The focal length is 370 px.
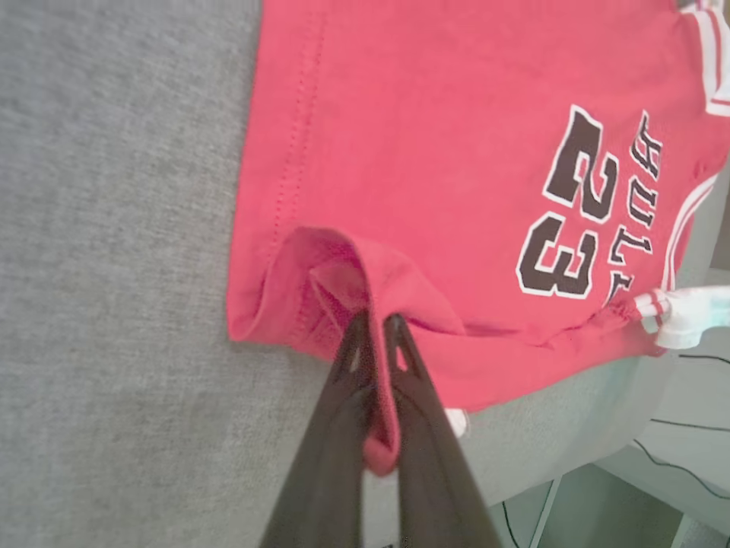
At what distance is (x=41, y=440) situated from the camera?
3.79 inches

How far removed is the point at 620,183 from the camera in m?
0.224

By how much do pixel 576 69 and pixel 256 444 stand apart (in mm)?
219

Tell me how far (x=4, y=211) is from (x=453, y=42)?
14.1 centimetres

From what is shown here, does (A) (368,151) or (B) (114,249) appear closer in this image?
(B) (114,249)

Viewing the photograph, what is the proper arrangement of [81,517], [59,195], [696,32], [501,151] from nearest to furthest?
1. [59,195]
2. [81,517]
3. [501,151]
4. [696,32]

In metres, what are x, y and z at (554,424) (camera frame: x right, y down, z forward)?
(0.151, 0.120, 0.283)

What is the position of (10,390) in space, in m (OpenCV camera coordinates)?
(-0.088, 0.029, 0.090)

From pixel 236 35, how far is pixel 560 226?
17.1cm

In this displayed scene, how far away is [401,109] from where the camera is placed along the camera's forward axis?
12.7 cm

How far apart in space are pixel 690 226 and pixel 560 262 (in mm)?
230

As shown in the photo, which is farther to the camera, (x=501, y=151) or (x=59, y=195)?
(x=501, y=151)

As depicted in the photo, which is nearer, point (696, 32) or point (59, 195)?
point (59, 195)

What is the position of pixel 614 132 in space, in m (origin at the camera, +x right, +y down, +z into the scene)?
(0.141, -0.080, 0.205)

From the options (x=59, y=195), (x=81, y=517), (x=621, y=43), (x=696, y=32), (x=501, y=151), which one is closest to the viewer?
(x=59, y=195)

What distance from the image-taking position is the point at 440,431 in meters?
0.066

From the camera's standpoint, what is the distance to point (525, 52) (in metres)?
0.155

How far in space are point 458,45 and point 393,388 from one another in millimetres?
125

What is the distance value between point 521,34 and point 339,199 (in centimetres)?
10.8

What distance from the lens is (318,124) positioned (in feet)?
0.371

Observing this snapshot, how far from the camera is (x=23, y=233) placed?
0.274 ft

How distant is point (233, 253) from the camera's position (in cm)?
10.9

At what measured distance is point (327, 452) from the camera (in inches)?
2.50
